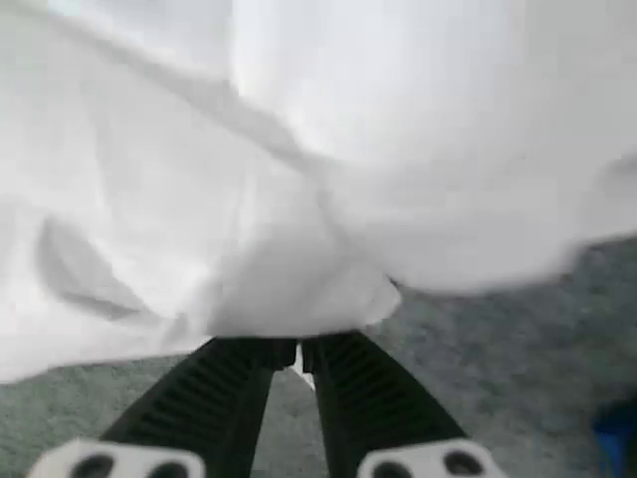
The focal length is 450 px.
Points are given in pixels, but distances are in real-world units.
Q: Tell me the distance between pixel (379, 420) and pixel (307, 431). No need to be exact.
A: 12 cm
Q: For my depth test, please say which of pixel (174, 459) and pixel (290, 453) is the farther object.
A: Pixel (290, 453)
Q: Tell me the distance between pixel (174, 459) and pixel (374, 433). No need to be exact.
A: 4 cm
